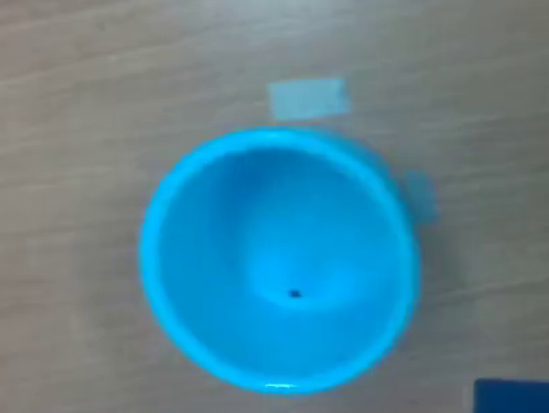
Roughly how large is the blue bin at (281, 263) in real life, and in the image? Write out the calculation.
True span ≈ 10.0 cm
Opposite edges: (139, 261), (418, 261)
Span in the image = 418 - 139 = 279 px
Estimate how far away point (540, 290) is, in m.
0.362
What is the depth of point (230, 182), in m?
0.343
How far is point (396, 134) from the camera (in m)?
0.353
